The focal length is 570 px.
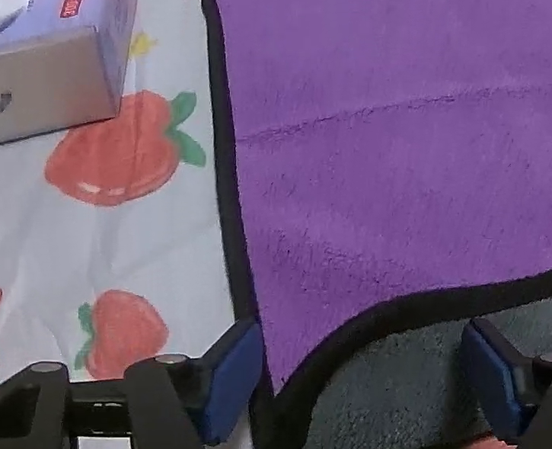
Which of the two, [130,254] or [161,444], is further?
[130,254]

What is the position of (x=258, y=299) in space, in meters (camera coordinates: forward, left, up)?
(0.194, 0.006, -0.025)

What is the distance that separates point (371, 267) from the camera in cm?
19.7

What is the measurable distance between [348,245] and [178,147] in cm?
9.7

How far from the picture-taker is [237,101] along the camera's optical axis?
0.266 meters

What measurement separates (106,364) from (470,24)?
257 mm

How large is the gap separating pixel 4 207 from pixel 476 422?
0.215m

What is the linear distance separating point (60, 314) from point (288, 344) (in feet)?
0.291

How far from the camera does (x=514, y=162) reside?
8.78 inches

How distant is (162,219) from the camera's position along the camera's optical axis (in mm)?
228

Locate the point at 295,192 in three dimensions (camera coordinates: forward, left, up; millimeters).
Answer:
(224, -8, 13)

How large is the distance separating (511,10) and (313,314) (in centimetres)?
23.5

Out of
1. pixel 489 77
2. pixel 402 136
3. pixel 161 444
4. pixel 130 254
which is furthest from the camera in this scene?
pixel 489 77

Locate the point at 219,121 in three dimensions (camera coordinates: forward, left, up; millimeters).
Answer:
(258, 27, 47)

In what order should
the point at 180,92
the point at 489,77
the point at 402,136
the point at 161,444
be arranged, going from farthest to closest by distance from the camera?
1. the point at 180,92
2. the point at 489,77
3. the point at 402,136
4. the point at 161,444

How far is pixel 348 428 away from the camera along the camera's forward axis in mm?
143

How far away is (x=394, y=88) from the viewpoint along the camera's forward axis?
0.262m

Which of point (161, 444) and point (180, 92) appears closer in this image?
point (161, 444)

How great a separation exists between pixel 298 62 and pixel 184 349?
6.36 inches

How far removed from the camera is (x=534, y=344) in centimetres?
15.6

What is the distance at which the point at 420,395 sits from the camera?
0.146 metres

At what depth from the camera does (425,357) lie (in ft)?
0.489

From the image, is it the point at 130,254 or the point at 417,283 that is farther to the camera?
the point at 130,254
